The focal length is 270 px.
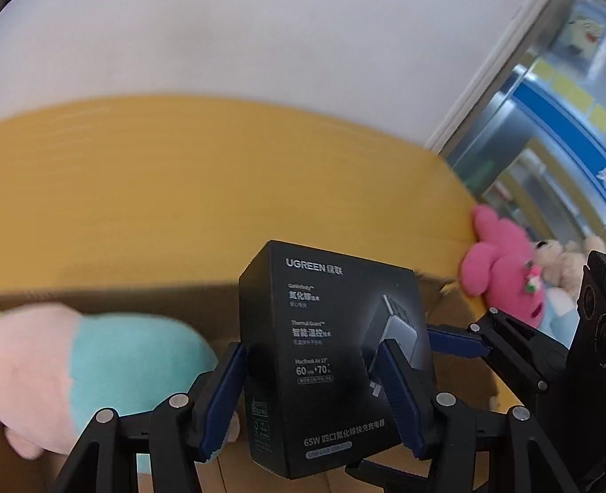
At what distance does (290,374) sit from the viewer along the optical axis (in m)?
0.088

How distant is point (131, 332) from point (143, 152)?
1.080ft

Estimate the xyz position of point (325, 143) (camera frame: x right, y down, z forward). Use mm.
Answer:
(44, -212, 529)

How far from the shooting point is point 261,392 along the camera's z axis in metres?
0.094

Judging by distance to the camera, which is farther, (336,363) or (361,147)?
(361,147)

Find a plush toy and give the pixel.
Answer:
[69, 375]

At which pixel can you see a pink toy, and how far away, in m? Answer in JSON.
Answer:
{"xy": [503, 269], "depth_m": 0.366}

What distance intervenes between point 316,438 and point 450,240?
1.623 ft

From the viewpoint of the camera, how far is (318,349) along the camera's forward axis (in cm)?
9.7

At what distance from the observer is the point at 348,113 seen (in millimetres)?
656

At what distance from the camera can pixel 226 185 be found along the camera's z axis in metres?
0.353

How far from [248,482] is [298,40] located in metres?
0.701

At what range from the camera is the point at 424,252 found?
418 millimetres

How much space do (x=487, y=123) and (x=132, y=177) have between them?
0.985 metres

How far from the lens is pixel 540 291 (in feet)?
1.039

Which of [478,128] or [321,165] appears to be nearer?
[321,165]

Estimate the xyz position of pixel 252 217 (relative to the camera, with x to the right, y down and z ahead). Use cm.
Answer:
(-6.3, -3.6, 33.1)

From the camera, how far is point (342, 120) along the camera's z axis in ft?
2.143

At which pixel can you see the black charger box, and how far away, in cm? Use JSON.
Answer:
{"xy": [330, 357], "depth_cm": 9.9}

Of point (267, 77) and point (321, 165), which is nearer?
point (321, 165)
